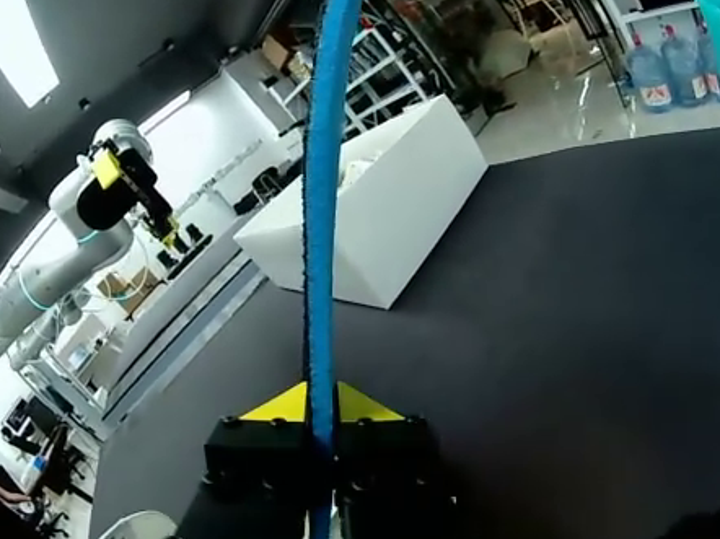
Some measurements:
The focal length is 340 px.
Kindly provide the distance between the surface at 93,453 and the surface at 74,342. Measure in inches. ~91.1 in
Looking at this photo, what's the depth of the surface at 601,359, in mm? ~192 mm
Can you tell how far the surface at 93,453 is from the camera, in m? ~1.542 m
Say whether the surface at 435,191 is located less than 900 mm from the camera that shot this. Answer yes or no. yes
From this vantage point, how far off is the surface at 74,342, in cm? ~305.4 cm
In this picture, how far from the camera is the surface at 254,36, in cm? ~395.1 cm
